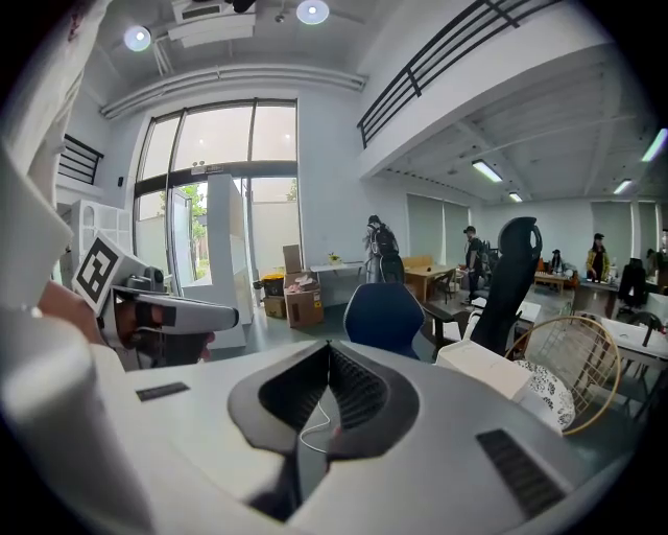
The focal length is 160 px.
[request] Taking 2 m as the threshold, is the blue chair beyond it from the camera?
[reply] no
